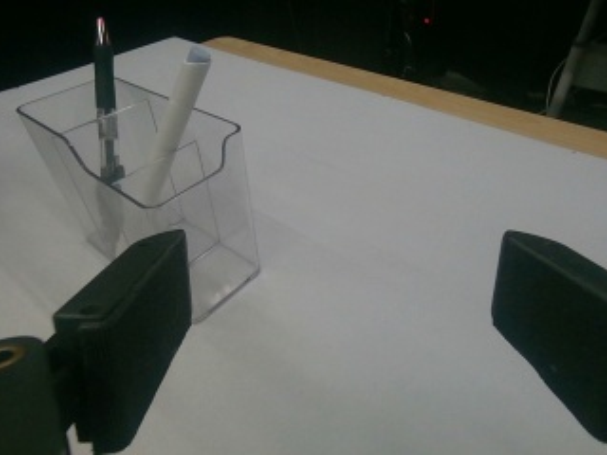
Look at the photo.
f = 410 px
measured distance the surface at (524, 69) to the holder at (152, 190):
181cm.
line length the surface at (418, 391) to the surface at (439, 181):
19cm.
depth order the surface at (524, 69) vs the surface at (351, 289) - farther:
The surface at (524, 69).
nearer the camera, the surface at (439, 181) or the surface at (234, 353):
The surface at (234, 353).
